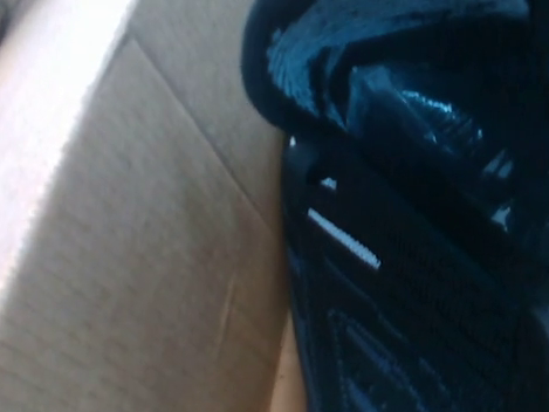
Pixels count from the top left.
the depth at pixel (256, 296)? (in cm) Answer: It's 22.8 cm away.
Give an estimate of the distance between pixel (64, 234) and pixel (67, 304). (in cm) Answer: They're about 1.5 cm apart.
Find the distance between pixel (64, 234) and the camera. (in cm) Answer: About 15.6 cm from the camera.
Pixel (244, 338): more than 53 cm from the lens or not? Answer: No.
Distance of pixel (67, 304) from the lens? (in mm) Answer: Roughly 154 mm.
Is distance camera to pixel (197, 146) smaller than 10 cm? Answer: No.
